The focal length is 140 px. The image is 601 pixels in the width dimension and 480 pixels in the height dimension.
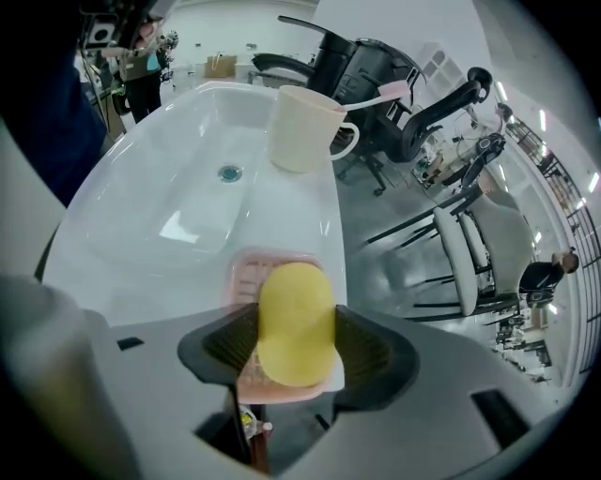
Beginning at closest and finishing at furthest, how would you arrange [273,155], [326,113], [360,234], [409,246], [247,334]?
[247,334]
[326,113]
[273,155]
[360,234]
[409,246]

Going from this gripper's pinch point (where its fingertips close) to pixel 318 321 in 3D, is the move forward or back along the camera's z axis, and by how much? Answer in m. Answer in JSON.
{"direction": "back", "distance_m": 0.020}

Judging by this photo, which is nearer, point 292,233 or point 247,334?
point 247,334

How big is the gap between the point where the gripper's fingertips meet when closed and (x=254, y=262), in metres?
0.048

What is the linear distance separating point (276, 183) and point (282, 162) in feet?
0.099

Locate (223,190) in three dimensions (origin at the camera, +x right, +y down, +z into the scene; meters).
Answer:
(-0.167, -0.100, 0.278)

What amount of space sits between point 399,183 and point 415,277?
3.362 feet

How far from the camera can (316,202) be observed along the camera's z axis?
0.572ft

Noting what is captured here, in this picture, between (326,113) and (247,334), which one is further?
(326,113)

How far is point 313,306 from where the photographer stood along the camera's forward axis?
9.0 centimetres

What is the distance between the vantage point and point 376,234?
86.7 centimetres

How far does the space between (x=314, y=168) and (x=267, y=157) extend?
0.230 ft

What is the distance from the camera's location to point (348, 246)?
0.770m

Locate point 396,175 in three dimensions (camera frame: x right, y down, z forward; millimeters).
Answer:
(1104, -698, 1354)

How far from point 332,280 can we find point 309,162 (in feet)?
0.483

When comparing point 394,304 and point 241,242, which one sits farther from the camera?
point 394,304

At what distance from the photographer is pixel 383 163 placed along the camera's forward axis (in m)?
1.181

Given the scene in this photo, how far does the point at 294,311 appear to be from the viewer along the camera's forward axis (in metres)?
0.088

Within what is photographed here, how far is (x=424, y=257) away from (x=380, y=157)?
1.030 meters

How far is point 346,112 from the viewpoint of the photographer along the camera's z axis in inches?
4.92

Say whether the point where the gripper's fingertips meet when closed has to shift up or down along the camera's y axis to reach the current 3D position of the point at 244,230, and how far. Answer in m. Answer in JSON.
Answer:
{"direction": "up", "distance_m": 0.060}

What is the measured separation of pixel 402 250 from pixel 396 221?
0.823 ft

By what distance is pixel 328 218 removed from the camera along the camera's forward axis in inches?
6.57

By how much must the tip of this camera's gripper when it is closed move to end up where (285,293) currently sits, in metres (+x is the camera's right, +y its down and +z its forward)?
(-0.003, -0.013, -0.012)

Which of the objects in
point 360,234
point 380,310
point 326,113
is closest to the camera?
point 326,113

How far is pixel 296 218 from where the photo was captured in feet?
0.520

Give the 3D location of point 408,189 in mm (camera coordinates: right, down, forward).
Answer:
(1245, -538, 1336)
